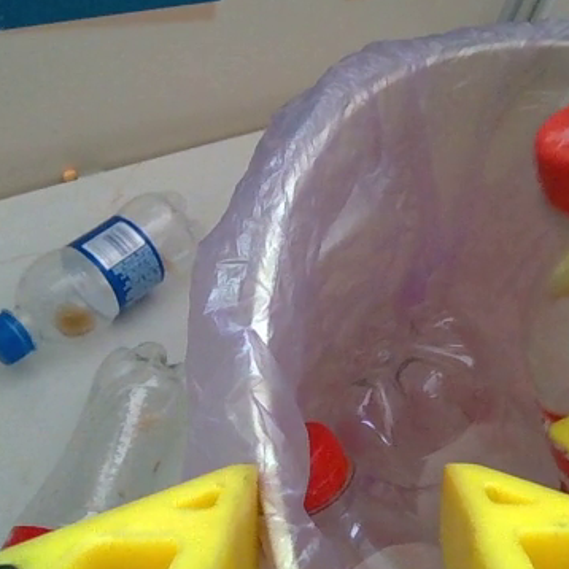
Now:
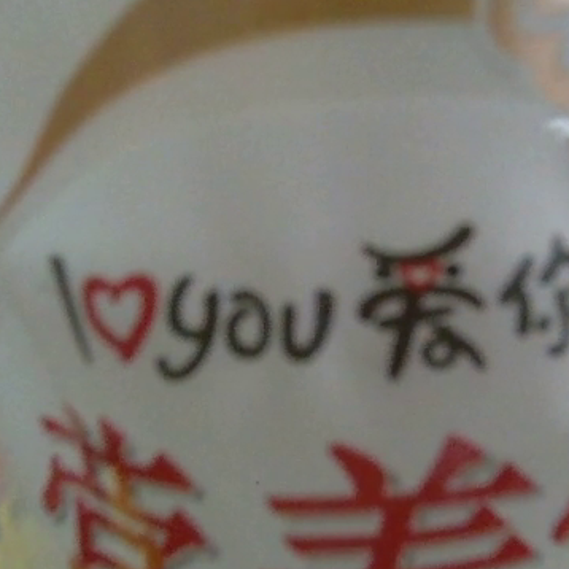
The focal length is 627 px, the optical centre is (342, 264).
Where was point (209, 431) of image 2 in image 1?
out of view
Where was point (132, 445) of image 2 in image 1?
out of view
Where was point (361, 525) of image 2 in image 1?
out of view
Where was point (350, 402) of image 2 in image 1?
out of view
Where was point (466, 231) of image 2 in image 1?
out of view
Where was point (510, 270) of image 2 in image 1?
out of view
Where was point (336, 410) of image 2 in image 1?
out of view
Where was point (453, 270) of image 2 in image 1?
out of view
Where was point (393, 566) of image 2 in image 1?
out of view
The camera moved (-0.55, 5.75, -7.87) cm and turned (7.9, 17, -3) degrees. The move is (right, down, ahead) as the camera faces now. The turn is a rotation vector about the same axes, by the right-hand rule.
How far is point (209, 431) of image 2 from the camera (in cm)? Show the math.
Same point in image 1: out of view, so can't triangulate
Estimated depth ~ 4.9 cm
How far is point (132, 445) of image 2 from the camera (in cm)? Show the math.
Same point in image 1: out of view, so can't triangulate
Estimated depth ~ 5.0 cm
